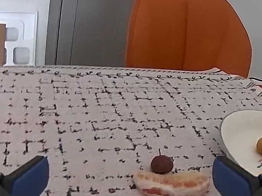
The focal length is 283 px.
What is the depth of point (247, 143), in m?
0.39
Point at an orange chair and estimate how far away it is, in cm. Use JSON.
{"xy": [188, 28], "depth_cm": 90.6}
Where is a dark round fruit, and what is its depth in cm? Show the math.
Location: (161, 164)
Edge pixels: (150, 164), (173, 164)
Apparent size = 173 - 150 = 23 px
Physical size: about 2.7 cm
Distance from the camera = focal length * physical size / apparent size = 283 * 2.7 / 23 = 33.2 cm
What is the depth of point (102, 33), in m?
1.78
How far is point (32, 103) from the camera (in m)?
0.40
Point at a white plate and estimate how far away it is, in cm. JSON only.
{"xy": [240, 127], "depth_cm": 40.3}
